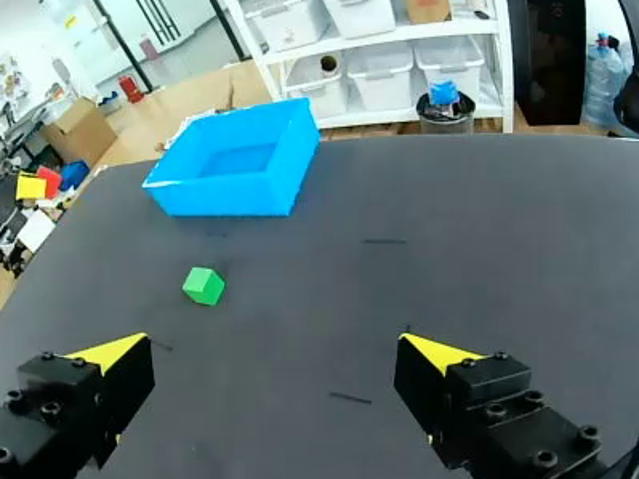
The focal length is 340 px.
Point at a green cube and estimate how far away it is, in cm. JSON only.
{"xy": [204, 285], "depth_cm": 35.1}
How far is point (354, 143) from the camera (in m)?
0.466
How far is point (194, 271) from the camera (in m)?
0.371
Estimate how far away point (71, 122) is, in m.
2.823
